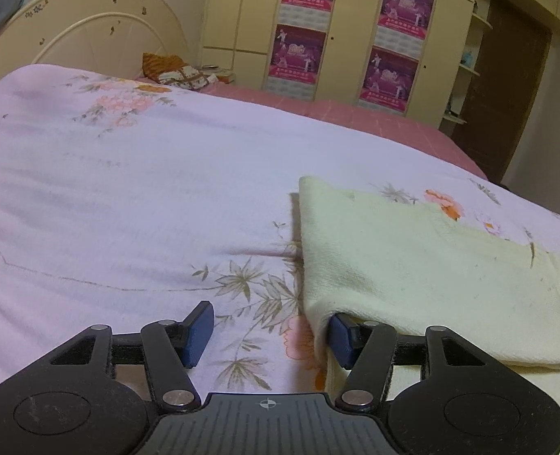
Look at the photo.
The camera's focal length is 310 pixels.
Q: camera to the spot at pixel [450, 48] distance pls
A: 1.85 m
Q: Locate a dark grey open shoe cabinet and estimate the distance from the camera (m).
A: No dark grey open shoe cabinet in this image
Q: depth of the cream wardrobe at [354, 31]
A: 1.95 m
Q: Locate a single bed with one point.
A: [112, 182]
